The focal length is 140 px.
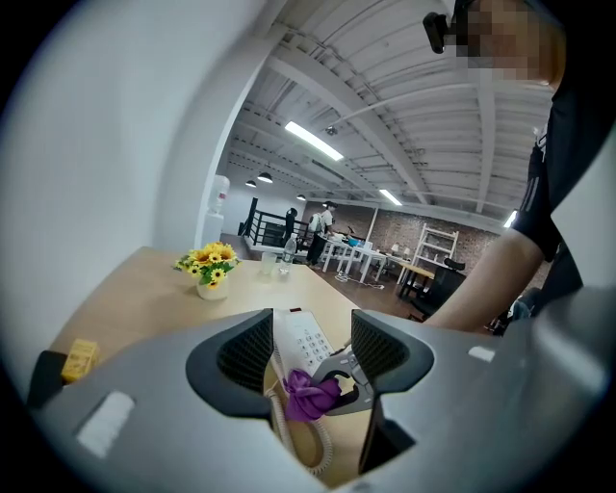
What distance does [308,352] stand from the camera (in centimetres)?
29.2

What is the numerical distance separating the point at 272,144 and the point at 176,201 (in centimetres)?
399.4

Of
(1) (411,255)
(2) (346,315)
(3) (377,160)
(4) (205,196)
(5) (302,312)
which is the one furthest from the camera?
(1) (411,255)

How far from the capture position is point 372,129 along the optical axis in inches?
68.46

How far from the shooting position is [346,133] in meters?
2.443

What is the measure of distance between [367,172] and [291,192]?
2787mm

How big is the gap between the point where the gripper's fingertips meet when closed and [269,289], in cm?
54.7

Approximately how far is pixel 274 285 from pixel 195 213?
78.7 cm

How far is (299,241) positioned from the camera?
10.899ft

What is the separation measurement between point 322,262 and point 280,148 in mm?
3629

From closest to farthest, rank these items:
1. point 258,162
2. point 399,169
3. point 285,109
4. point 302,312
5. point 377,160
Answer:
point 302,312 → point 285,109 → point 399,169 → point 377,160 → point 258,162

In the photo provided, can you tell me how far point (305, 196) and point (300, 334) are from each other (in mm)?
5452

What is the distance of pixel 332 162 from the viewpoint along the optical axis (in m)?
3.710

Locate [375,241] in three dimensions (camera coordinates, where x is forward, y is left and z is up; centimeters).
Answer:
(491.4, -236.3, 5.0)

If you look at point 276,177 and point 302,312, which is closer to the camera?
point 302,312

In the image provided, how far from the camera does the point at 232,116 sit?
2.903ft

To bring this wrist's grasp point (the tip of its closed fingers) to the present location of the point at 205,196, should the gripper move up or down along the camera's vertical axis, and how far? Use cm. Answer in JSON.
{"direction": "up", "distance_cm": 41.0}

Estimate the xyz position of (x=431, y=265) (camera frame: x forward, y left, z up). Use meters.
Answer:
(3.576, -3.654, -0.681)

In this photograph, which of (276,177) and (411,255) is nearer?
(411,255)

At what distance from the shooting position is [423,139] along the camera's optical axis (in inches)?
68.53

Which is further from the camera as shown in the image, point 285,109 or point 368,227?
point 368,227

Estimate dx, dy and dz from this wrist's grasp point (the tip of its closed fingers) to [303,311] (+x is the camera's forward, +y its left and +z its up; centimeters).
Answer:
(29.9, 2.5, -15.2)

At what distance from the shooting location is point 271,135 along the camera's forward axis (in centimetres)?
282.1

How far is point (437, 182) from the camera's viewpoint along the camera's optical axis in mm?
2691

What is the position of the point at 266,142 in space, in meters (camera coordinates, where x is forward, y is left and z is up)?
(3.670, 1.268, 2.949)

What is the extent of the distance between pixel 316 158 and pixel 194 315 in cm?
411.7

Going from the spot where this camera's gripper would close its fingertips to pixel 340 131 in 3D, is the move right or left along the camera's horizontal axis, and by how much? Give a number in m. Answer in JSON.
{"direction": "right", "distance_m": 0.600}
